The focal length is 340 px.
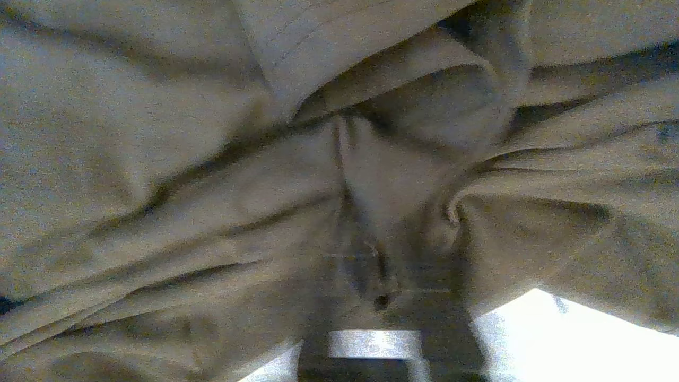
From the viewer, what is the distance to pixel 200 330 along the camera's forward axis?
0.16m

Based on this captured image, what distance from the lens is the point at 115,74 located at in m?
0.12

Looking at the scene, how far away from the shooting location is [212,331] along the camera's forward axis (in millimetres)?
160

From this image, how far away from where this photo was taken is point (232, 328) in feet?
0.52

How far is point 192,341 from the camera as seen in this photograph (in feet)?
0.54

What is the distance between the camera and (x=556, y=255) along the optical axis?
0.14 m

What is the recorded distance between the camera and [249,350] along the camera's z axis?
0.530 feet

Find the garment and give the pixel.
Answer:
(159, 132)

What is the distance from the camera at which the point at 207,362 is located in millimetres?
164
